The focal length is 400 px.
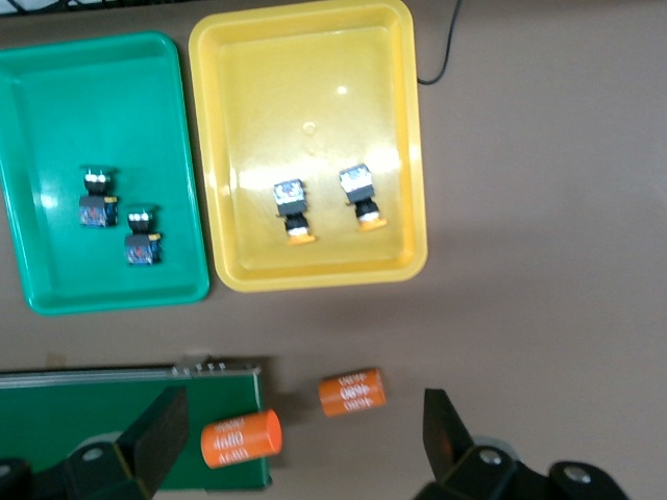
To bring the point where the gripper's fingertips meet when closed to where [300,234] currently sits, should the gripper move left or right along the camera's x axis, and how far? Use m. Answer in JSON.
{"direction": "left", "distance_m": 0.033}

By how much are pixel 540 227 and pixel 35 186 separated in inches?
26.21

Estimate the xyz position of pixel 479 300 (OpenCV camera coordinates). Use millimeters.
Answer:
(187, 64, 524)

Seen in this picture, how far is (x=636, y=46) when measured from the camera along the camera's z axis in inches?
18.71

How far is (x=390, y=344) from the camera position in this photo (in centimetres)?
53.8

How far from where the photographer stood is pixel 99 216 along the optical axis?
20.01 inches

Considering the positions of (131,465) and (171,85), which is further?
(171,85)

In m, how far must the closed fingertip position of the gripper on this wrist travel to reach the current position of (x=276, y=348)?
0.397

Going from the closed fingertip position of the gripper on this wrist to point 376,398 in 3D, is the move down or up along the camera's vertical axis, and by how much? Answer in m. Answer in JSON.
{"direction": "down", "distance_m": 0.129}

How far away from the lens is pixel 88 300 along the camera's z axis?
1.775 ft

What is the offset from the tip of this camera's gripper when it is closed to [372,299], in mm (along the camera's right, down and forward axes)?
(59, 3, 368)

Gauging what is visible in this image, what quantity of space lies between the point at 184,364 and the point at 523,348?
17.58 inches

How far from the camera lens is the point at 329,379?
54.9 centimetres

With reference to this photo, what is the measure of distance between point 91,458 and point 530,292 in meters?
0.522

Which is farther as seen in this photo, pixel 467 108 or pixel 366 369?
pixel 366 369

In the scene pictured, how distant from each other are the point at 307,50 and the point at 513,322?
1.420 feet

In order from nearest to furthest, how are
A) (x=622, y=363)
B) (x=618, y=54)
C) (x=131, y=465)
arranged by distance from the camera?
(x=131, y=465), (x=618, y=54), (x=622, y=363)

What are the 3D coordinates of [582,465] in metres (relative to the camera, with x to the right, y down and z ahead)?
(0.060, 0.052, 0.098)

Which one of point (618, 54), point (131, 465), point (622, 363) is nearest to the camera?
point (131, 465)

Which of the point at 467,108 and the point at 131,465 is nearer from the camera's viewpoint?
the point at 131,465

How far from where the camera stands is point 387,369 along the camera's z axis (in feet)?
1.782

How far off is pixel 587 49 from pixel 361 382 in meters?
0.494

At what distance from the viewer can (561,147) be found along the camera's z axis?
49.4 cm

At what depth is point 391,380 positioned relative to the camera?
545 mm

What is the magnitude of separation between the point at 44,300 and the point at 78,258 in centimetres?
7.1

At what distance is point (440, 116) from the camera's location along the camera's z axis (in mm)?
497

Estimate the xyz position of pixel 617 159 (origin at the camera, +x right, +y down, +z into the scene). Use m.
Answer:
(0.347, -0.113, 0.493)
